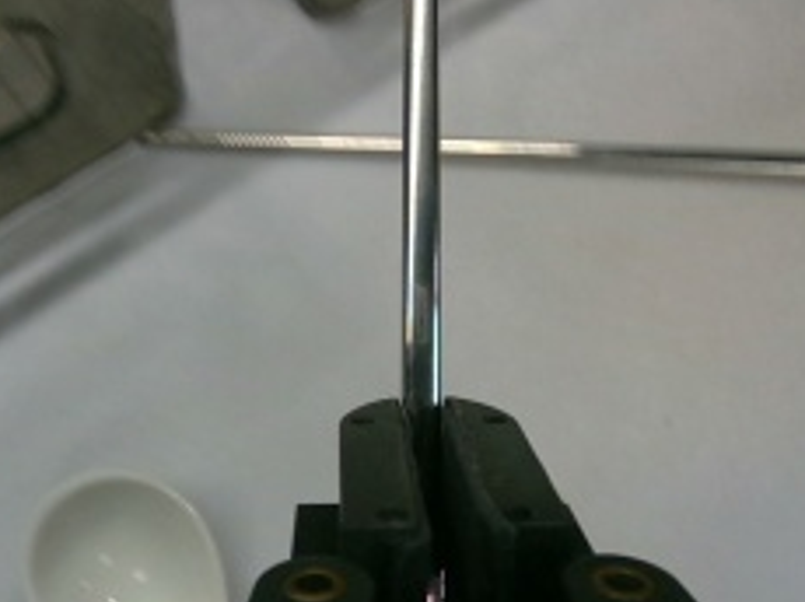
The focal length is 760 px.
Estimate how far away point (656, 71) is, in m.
0.230
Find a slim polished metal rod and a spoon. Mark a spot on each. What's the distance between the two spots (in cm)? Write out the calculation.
Slim polished metal rod: pixel (614, 155), depth ≈ 22.2 cm
Spoon: pixel (127, 561), depth ≈ 18.5 cm
Offset in the image plane ≈ 17.3 cm
Depth offset = 22.2 − 18.5 = 3.7 cm
Total distance = √(offset in the image plane² + depth offset²) = √(17.3² + 3.7²) = 17.7 cm
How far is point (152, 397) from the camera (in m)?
0.194
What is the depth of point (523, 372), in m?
0.206
